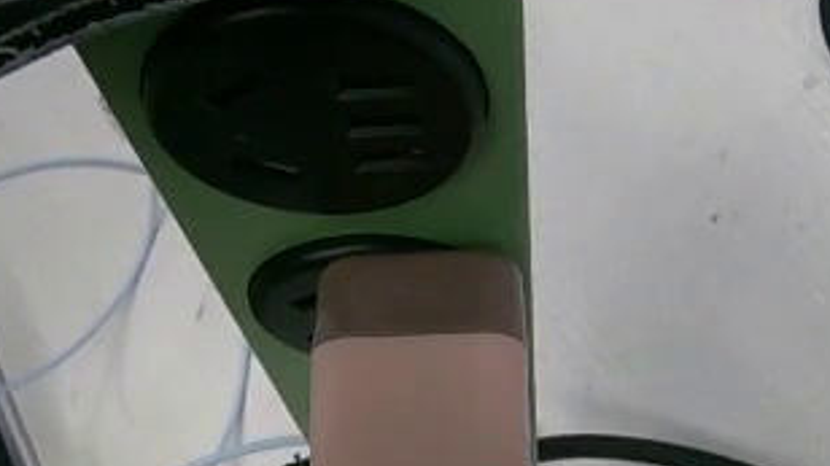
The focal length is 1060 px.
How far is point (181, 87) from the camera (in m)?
0.105
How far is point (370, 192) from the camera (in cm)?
12.1
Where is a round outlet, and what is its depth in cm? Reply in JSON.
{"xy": [311, 98], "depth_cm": 10.7}
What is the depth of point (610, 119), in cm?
32.9
